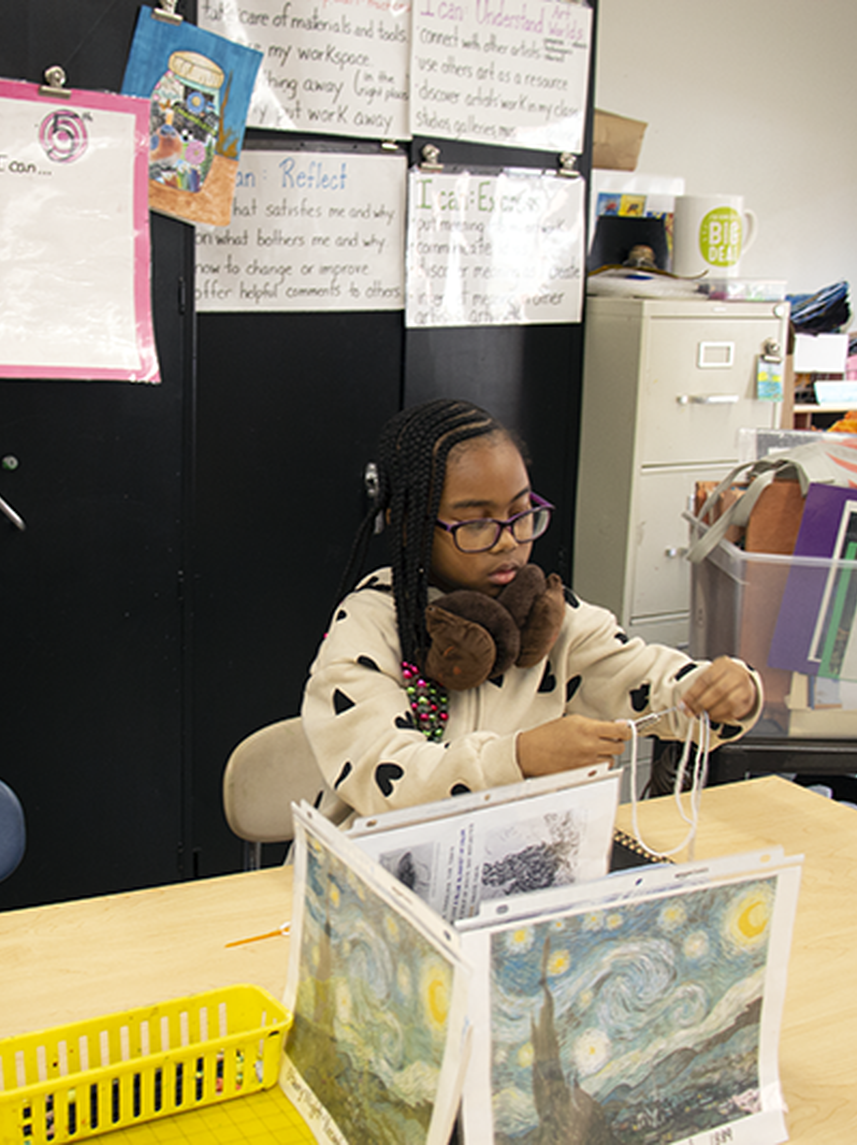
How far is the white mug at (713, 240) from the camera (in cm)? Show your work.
Edge pixels: (673, 226), (755, 226)
Actual span ~ 21.3 cm
Span in the image = 755 - 673 = 82 px
Focal length ~ 1180 px
Depth = focal length * actual span / span in the image = 1180 * 21.3 / 82 = 306.5 cm
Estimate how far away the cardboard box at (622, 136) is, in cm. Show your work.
Edge pixels: (613, 112), (613, 170)
Actual span ~ 15.8 cm
Span in the image = 170 - 112 = 58 px
Depth = focal length * actual span / span in the image = 1180 * 15.8 / 58 = 321.4 cm
